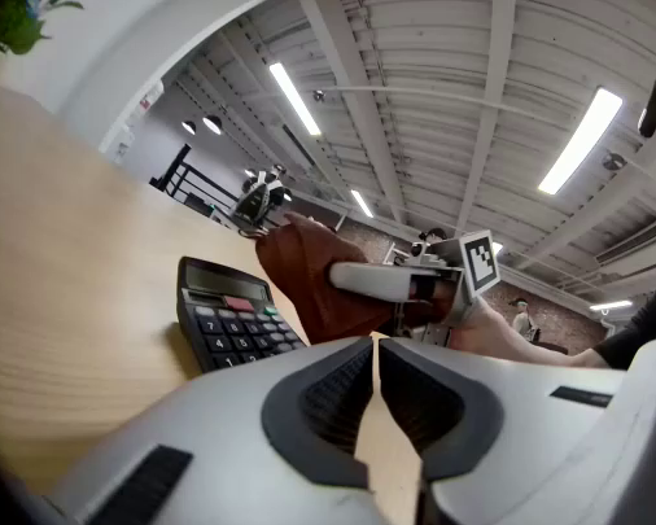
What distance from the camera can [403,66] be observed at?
4.518 ft

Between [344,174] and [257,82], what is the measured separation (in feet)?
9.428

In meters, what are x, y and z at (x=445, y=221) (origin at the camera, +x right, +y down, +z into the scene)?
(2.655, -0.928, 3.855)

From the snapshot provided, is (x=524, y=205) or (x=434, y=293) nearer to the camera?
(x=434, y=293)

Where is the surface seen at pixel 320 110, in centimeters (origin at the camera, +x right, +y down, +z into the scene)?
(-24.4, -263.6, 288.6)

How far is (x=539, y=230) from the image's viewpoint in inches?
83.15

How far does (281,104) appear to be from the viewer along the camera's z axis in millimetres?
3011

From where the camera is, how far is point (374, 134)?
249.0 centimetres

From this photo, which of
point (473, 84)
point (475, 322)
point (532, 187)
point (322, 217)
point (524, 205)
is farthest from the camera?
point (322, 217)

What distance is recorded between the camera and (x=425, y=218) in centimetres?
417.2

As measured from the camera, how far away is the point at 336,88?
1.794 meters

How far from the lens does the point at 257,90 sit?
3.083 metres

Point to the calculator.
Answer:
(235, 327)

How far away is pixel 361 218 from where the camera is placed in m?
5.089

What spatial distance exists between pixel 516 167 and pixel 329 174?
13.180 feet

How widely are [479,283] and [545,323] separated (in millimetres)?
5574

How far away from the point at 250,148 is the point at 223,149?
2.638ft
